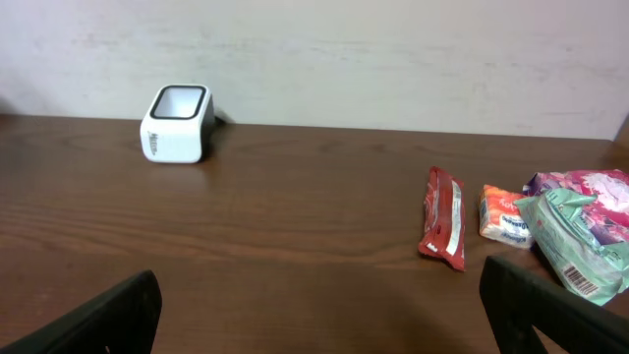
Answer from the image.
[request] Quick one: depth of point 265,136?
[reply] Point 265,136 sits about 0.576 m away.
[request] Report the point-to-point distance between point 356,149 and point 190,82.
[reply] ~0.325 m
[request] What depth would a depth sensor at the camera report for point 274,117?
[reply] It's 0.611 m away.
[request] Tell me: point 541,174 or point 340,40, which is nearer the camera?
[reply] Point 541,174, by the look of it.
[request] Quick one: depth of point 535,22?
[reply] Maybe 0.510 m.
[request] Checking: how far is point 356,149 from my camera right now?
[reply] Roughly 0.541 m.
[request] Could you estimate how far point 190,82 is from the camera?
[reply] The camera is 0.579 m from point 190,82.
